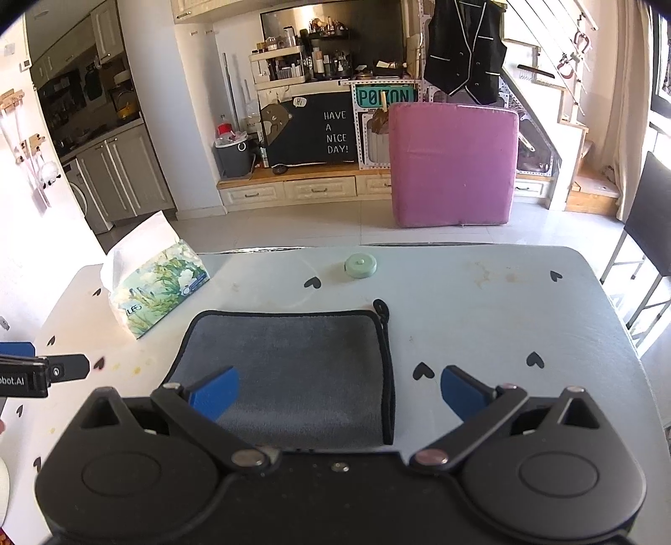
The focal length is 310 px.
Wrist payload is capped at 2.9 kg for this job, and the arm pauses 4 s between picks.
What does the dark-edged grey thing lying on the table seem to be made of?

Soft fabric, maybe microfibre

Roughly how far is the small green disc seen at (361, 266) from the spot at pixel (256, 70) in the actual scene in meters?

1.831 m

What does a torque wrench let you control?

How tightly a fastener is turned

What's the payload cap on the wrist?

The wrist payload is capped at 2.9 kg.

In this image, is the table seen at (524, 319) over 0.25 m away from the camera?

yes

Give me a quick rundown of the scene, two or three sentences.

A pale table with dark heart shapes fills the foreground, holding a folded grey cloth, a tissue pack and a small green disc, with black gripper parts at the bottom edge. Behind it is a bright room with a pink upholstered chair back, a chalkboard and drawers along the wall. A kitchen area is on the left and stairs are on the right.

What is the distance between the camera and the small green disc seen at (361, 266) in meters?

0.495 m

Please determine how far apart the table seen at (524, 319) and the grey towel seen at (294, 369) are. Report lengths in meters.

0.332 m

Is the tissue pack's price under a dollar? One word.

Unknown

